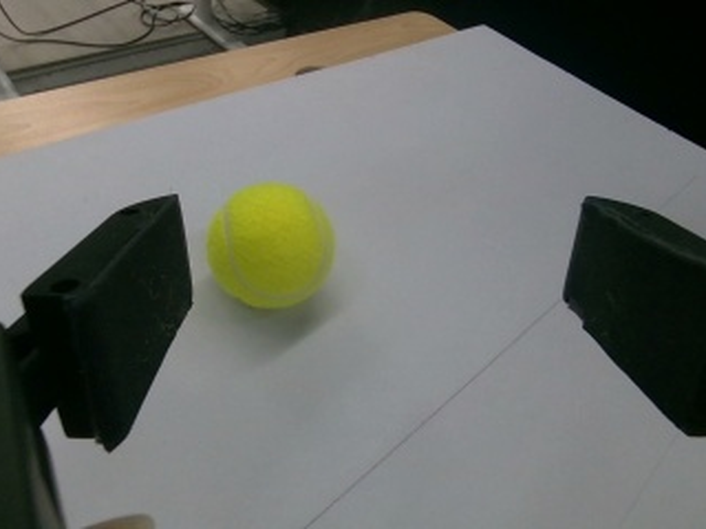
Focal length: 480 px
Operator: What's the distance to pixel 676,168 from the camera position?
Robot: 44.8 cm.
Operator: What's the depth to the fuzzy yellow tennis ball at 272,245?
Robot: 22.5 cm.
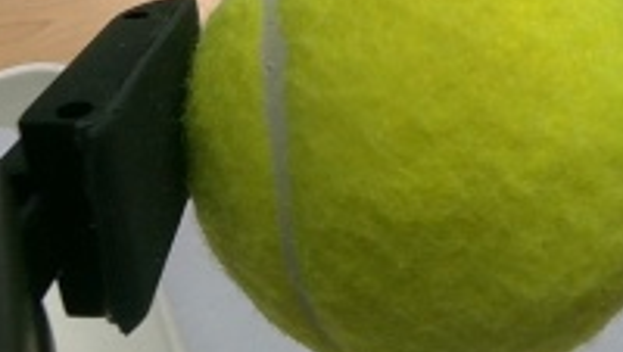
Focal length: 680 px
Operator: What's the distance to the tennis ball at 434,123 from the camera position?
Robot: 7.5 cm.
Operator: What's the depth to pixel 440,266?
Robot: 7.9 cm.
